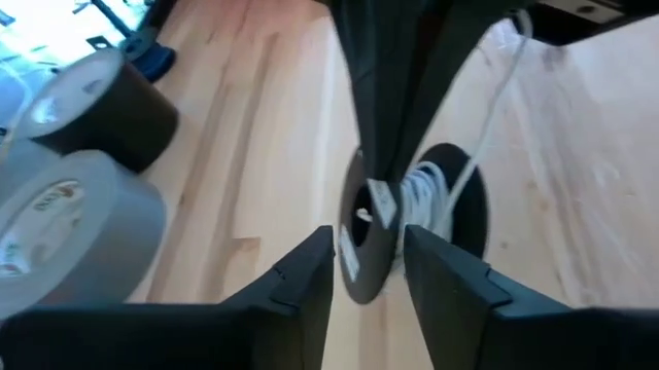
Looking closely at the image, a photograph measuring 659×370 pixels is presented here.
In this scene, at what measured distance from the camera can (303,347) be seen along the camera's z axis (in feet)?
0.207

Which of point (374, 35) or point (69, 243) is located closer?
point (374, 35)

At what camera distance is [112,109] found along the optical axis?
27.9 centimetres

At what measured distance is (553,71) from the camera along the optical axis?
22.9cm

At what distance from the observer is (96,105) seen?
270mm

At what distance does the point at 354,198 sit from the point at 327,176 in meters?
0.111

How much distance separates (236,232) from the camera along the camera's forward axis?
0.245 meters

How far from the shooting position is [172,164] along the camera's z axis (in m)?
0.311

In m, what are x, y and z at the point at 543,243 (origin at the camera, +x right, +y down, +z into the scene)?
(0.112, 0.029, 0.176)

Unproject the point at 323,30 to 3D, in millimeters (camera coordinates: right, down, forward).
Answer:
(-9, -164, 343)

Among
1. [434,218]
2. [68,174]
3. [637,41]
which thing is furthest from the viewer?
[68,174]

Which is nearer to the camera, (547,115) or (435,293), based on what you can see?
(435,293)

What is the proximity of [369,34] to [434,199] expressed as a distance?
0.207 ft

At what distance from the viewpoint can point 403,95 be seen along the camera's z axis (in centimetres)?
10.5

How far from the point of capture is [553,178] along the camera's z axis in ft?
0.630

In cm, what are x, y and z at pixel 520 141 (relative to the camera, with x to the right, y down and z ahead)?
(12.0, -3.0, 21.0)

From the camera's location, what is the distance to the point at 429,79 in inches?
4.16

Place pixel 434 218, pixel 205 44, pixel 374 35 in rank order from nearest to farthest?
pixel 374 35, pixel 434 218, pixel 205 44

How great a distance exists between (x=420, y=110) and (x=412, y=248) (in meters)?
0.045

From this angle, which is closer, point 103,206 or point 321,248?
point 321,248

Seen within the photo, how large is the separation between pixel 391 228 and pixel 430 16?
6.8 centimetres

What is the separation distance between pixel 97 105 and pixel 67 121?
0.026 metres

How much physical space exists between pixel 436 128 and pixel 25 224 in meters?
0.331
